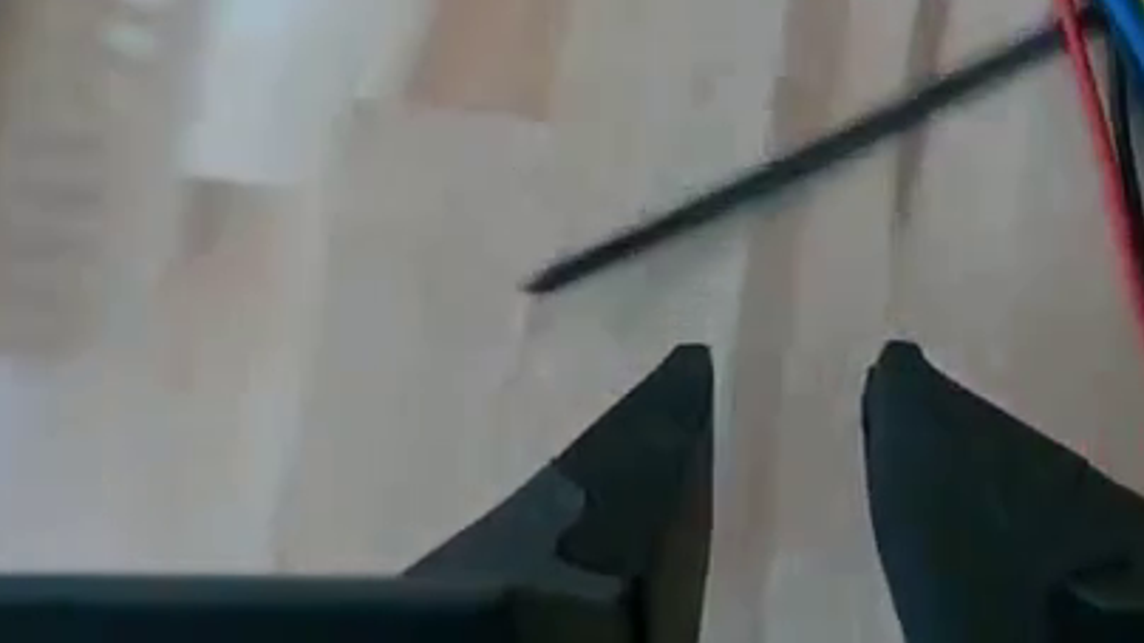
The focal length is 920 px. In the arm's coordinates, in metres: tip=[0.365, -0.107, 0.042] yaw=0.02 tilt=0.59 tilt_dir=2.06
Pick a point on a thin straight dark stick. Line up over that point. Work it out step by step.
Thin straight dark stick: pixel (1032, 41)
Going straight down, the gripper lands at: (839, 389)
Offset right in the image ≈ 0.034 m
Offset up in the image ≈ 0.055 m
Image right, in the arm's axes = (cos(yaw), sin(yaw)) = (cos(0.02), sin(0.02)) = (1.000, 0.020)
Image up, in the arm's axes = (-sin(yaw), cos(yaw)) = (-0.020, 1.000)
Move = offset right · image right + offset up · image up = 0.034 · (1.000, 0.020) + 0.055 · (-0.020, 1.000) = (0.033, 0.056) m
Goal = tip + move = (0.365, -0.107) + (0.033, 0.056) = (0.398, -0.051) m
Distance to move = √(0.033² + 0.056²) = 0.065 m
Already lined up (within 0.02 m)? 0.065 ≥ 0.02, so no
